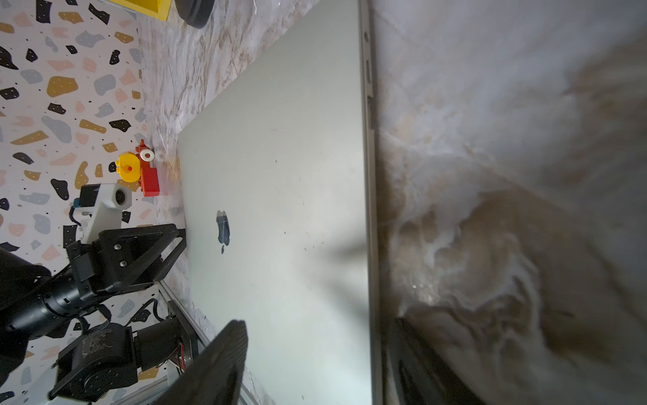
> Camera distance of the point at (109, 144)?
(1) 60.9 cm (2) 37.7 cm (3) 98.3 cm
1
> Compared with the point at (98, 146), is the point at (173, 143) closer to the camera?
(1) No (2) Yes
2
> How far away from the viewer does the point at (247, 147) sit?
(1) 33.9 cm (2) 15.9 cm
2
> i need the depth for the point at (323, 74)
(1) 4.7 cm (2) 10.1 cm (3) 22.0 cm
2
